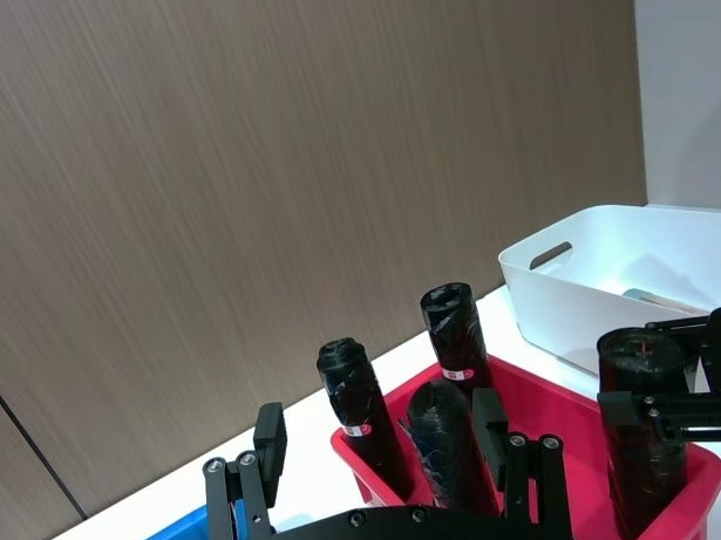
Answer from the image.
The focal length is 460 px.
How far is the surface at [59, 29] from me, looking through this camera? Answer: 42.1cm.
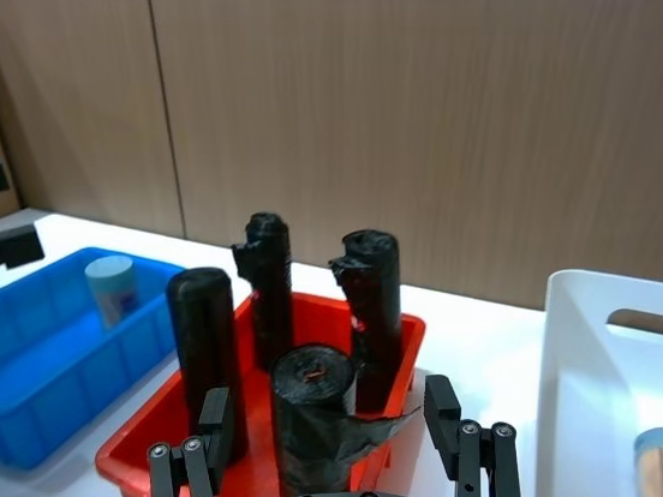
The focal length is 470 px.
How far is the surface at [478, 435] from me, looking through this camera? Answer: 13.4cm.
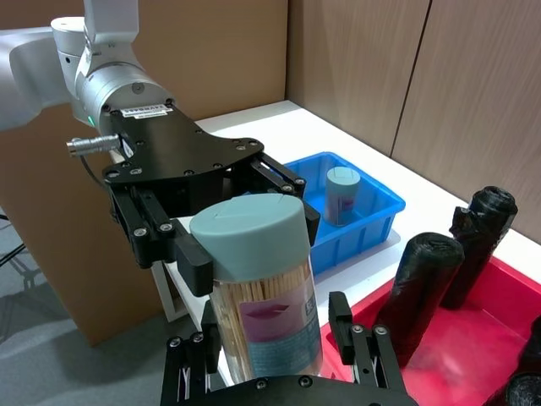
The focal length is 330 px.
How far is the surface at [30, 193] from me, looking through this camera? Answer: 66.9cm.
